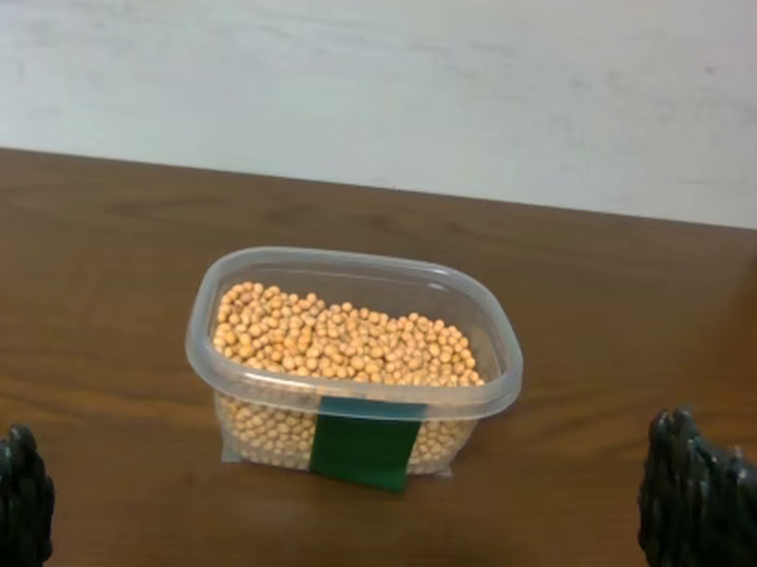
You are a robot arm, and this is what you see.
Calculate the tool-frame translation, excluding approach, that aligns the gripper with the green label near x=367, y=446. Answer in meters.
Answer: Shift 0.015m to the right and 0.113m down.
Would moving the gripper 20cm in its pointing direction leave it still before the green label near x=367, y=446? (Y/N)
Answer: N.
